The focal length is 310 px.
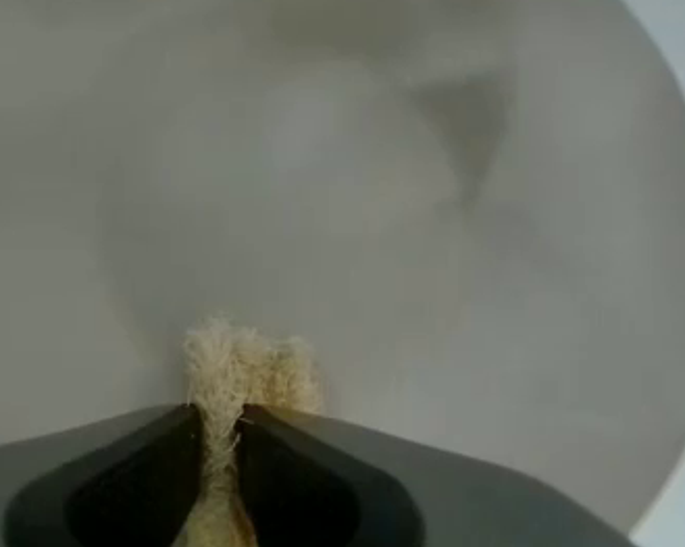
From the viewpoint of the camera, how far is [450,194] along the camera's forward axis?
14.0cm

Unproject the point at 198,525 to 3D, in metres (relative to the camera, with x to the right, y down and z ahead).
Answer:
(-0.047, 0.102, 0.099)

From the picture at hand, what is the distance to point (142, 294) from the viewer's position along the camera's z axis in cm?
11.5

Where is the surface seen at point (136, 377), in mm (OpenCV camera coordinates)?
(-81, 45, 108)

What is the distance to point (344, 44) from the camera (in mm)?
132

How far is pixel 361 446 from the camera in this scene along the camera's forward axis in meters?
0.082

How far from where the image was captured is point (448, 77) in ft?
0.443

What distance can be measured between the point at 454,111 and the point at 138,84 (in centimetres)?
14.5

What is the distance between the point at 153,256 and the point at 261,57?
0.106 meters

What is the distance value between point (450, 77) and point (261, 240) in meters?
0.113

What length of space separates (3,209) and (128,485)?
0.424 ft

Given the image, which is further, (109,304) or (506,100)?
(506,100)

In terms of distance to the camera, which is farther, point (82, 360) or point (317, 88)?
point (317, 88)

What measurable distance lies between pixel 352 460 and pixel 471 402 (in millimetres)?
98

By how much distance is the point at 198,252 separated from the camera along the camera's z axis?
0.123 meters

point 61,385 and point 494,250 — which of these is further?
point 494,250

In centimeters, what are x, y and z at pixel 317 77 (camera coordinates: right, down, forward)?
(-0.6, -9.0, 13.4)

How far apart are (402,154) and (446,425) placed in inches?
4.78

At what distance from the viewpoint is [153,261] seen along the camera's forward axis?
0.117 meters

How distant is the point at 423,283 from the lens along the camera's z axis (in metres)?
0.139

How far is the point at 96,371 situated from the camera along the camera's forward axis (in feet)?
0.336
